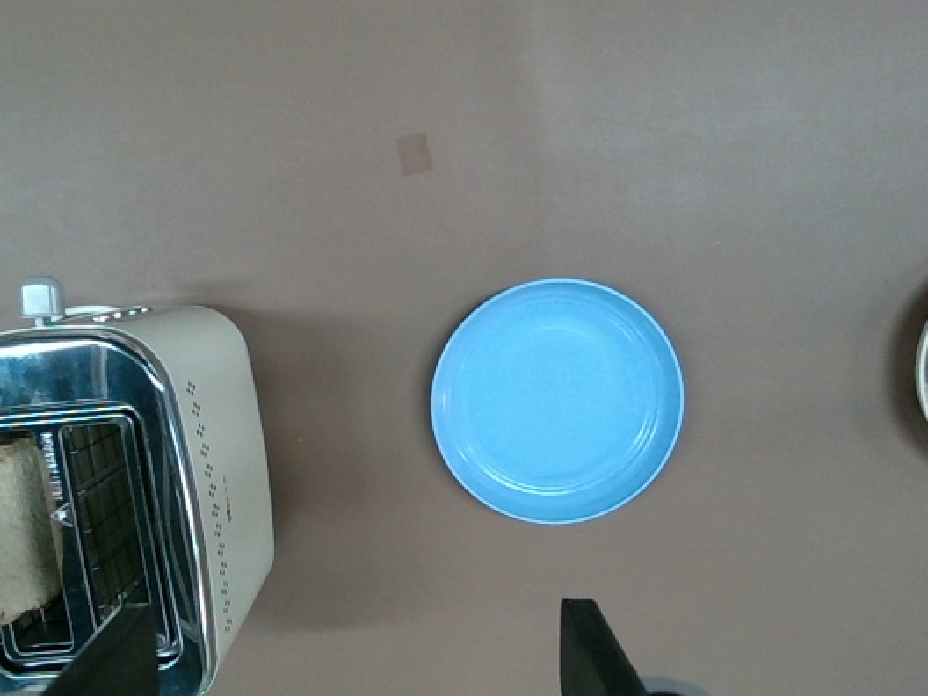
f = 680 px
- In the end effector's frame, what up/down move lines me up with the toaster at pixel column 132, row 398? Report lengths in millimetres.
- Move the gripper 20 mm up.
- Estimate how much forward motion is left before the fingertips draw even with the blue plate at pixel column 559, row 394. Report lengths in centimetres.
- 38.7 cm forward.
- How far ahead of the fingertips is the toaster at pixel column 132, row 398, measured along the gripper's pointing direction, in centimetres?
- 22.0 cm along the approach axis.
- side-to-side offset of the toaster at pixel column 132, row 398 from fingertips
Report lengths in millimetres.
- Close to 144 mm to the left.
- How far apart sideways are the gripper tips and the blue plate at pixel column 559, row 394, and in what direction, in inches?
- 5.3 in to the right.
